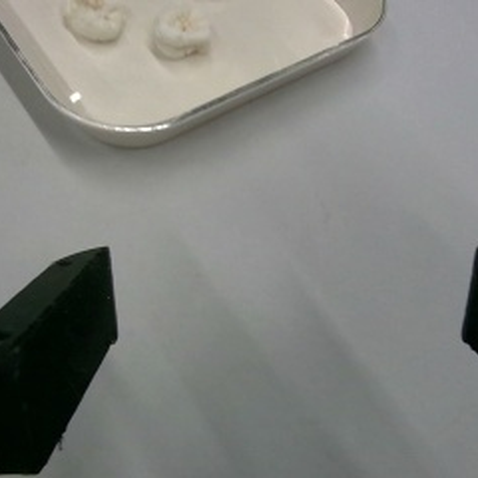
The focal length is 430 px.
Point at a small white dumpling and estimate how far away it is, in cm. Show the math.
Location: (182, 24)
Endpoints: (154, 32), (210, 32)
Apparent size = 210 - 154 = 56 px
Physical size ~ 2.1 cm
Distance from the camera = focal length * physical size / apparent size = 430 * 2.1 / 56 = 16.1 cm
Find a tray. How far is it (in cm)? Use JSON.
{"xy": [132, 94], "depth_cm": 15.9}
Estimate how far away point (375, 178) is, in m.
0.167
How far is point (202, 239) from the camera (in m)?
0.143
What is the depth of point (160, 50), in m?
0.170
